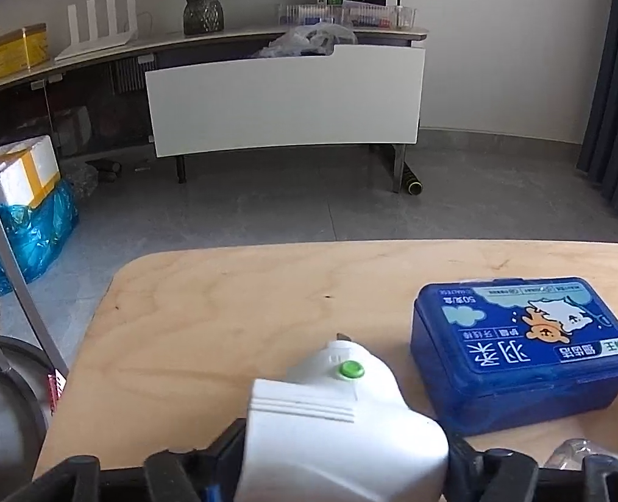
the point at x=486, y=236 z-depth	1.013 metres
the point at x=36, y=175 ↔ the point at x=100, y=35 distance	0.503 metres
the point at x=36, y=175 z distance from camera	0.914 metres
lens-to-point at x=491, y=300 distance	0.174 metres
shallower of the point at x=21, y=287 and the point at x=225, y=468	the point at x=225, y=468
the point at x=405, y=392 depth from viewpoint	0.174 metres
the point at x=100, y=35 distance from lens	1.134 metres
